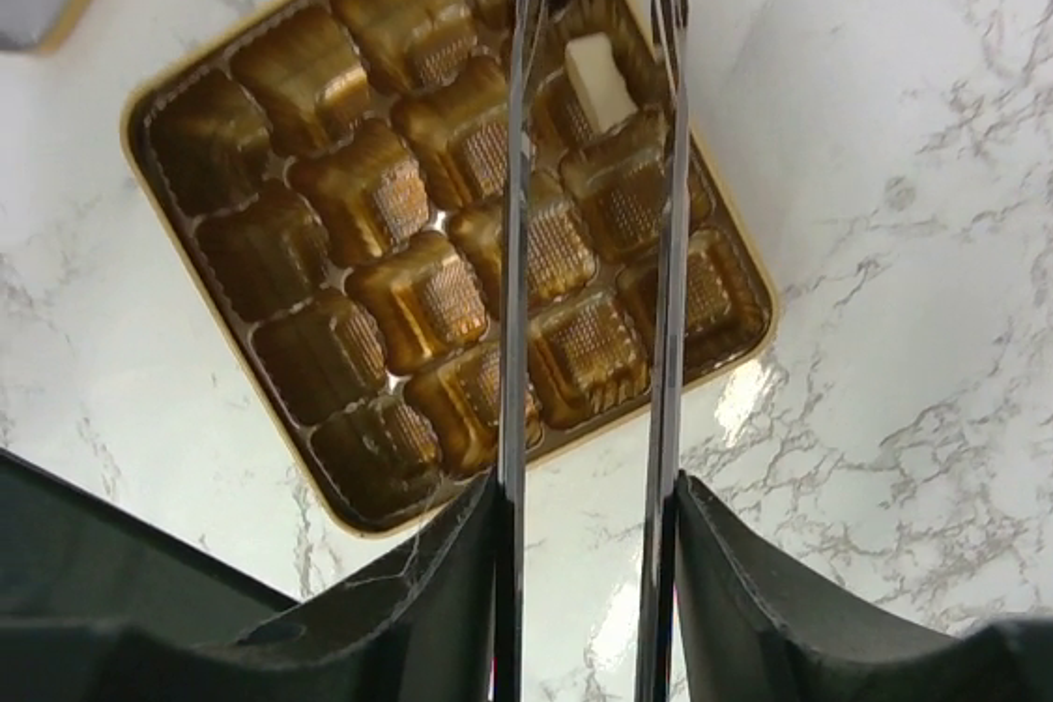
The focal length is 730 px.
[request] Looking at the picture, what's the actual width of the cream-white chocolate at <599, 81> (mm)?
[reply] Around 17 millimetres
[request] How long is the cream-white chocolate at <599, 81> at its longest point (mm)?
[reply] Around 33 millimetres
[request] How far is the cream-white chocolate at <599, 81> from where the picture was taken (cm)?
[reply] Around 26.4 centimetres
